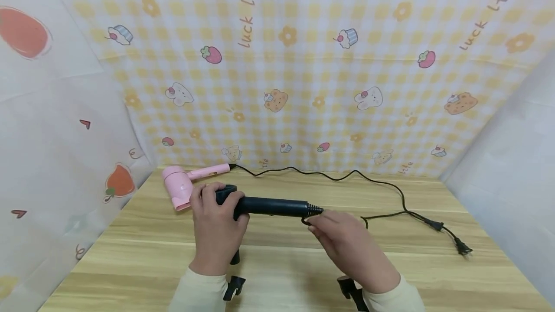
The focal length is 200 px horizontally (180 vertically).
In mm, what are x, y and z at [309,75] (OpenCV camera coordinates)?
(69, -218, 495)

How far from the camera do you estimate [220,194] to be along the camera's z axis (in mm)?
365

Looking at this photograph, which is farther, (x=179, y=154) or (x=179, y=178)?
(x=179, y=154)

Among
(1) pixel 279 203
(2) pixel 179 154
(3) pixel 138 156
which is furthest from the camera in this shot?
(2) pixel 179 154

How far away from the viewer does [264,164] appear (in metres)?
0.709

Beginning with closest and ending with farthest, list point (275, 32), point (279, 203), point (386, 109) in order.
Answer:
point (279, 203) → point (275, 32) → point (386, 109)

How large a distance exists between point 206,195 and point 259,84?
1.094ft

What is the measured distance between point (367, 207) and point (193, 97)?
596mm

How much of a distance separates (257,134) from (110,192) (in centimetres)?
41.8

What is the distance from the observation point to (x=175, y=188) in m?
0.552

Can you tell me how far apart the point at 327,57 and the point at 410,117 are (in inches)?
12.34

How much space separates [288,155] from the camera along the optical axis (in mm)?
679

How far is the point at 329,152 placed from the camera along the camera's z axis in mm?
666

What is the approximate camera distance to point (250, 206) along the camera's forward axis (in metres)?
0.373

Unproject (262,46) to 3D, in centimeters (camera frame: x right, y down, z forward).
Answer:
(-4.0, -27.0, 44.9)

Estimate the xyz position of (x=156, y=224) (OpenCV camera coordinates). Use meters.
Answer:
(-0.320, 0.197, 0.522)

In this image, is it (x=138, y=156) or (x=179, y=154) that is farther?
(x=179, y=154)

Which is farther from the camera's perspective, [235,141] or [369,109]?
[235,141]

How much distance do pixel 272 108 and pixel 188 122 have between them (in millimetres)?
258

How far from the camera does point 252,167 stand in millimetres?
712

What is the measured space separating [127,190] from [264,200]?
45.4 centimetres

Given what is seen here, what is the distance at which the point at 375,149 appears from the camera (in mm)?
653

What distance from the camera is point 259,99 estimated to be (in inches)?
21.26
